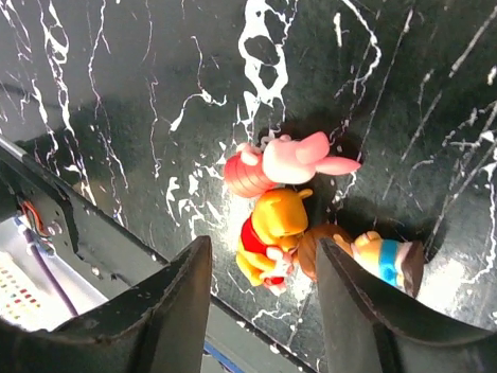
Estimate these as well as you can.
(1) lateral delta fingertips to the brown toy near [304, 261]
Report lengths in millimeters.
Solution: Right 17 millimeters
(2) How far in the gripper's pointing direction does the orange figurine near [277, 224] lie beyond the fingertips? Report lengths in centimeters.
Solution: 2.2 centimeters
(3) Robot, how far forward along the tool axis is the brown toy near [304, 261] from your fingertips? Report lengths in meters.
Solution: 0.009 meters
